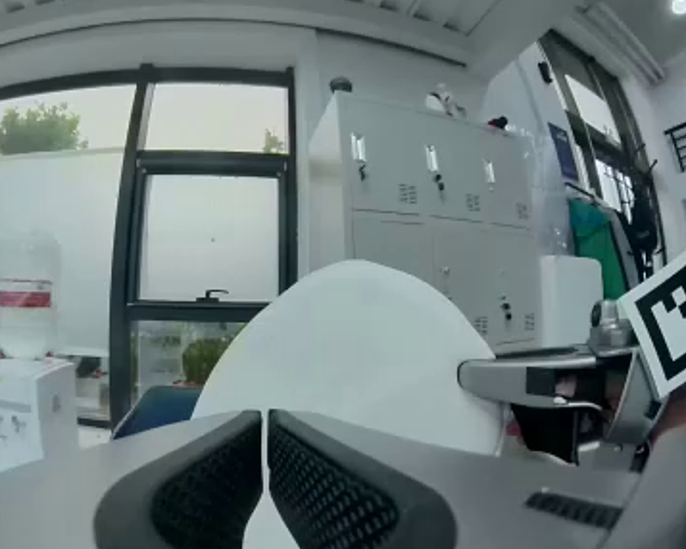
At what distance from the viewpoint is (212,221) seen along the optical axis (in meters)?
1.481

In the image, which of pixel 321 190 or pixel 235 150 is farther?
pixel 235 150

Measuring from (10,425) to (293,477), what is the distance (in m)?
1.255

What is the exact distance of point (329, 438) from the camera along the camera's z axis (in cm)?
8.8

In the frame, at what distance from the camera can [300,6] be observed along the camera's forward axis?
4.448 feet

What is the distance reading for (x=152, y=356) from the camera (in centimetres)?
134.3

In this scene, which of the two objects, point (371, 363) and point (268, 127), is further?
point (268, 127)

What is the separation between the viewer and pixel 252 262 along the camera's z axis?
1549 mm

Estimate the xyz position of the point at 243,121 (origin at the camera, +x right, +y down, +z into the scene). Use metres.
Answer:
(-0.585, -0.967, 1.615)

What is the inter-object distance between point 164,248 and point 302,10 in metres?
1.629

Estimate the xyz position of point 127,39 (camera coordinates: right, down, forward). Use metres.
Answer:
(-1.180, -1.438, 1.119)

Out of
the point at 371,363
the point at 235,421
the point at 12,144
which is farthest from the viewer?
the point at 12,144

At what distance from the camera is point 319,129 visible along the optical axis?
1183mm

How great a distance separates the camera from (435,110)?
1.134 m

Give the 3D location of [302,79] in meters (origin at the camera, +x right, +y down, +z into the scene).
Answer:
(-0.184, -1.142, 1.510)

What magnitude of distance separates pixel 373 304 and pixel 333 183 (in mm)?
873

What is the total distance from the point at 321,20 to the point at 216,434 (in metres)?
2.089

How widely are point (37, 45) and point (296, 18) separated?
166.1 cm

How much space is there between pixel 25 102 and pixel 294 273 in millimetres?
2295

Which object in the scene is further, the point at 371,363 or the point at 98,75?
the point at 98,75

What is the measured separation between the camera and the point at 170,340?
4.544ft

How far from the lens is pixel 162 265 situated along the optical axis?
1370 millimetres

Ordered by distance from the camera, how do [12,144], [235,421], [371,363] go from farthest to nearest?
1. [12,144]
2. [371,363]
3. [235,421]
